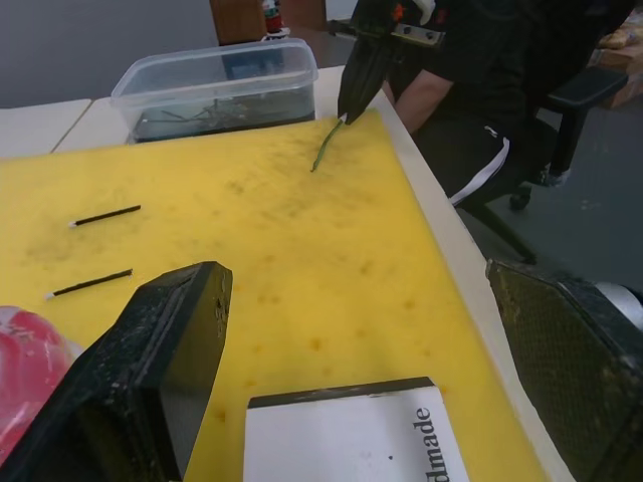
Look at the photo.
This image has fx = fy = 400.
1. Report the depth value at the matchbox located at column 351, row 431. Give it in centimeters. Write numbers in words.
sixteen centimetres
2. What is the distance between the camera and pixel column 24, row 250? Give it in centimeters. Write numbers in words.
twenty-seven centimetres
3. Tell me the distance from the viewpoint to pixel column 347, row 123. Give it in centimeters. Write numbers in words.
thirty-six centimetres
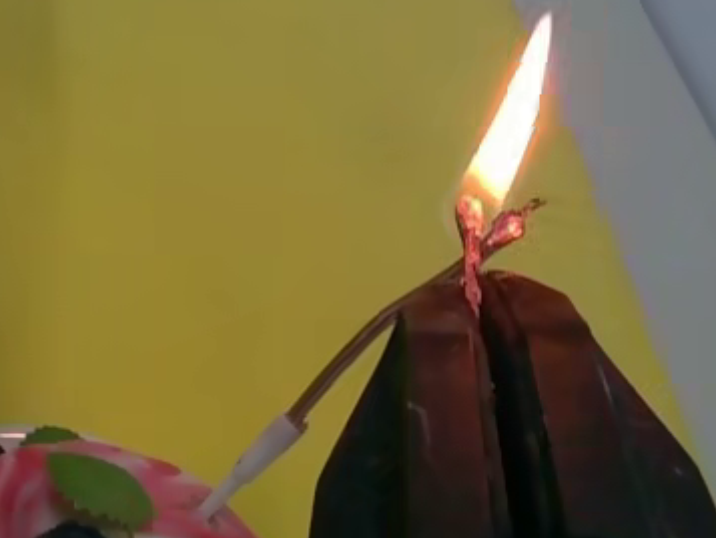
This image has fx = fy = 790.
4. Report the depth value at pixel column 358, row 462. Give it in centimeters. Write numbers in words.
seven centimetres
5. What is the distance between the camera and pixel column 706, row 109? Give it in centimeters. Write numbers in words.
sixty-five centimetres
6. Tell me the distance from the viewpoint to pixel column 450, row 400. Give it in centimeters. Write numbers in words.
seven centimetres
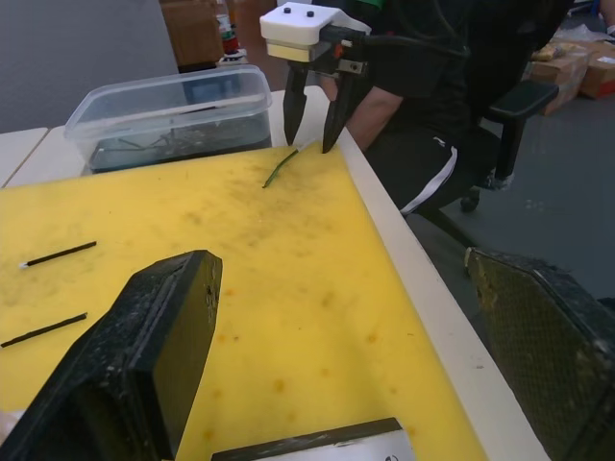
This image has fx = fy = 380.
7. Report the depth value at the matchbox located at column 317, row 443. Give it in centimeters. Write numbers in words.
sixteen centimetres
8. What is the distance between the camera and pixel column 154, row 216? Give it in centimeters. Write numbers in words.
thirty centimetres
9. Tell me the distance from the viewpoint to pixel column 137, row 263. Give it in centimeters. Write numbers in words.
twenty-six centimetres
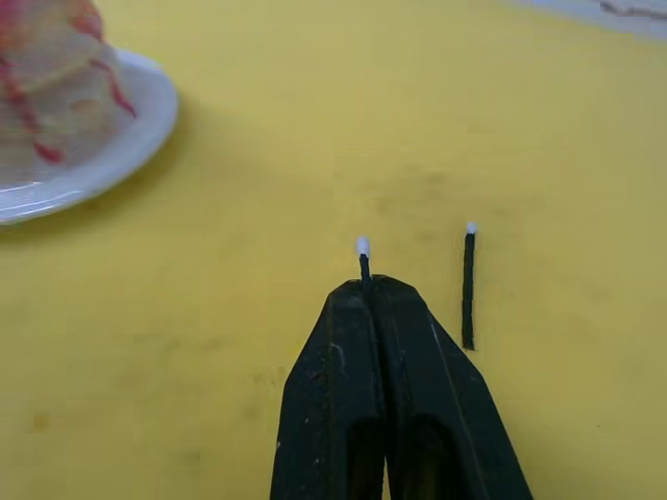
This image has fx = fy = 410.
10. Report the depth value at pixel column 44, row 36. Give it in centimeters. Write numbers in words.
twelve centimetres
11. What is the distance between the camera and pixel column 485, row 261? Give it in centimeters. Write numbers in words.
fifteen centimetres
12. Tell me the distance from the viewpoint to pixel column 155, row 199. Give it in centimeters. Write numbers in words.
sixteen centimetres
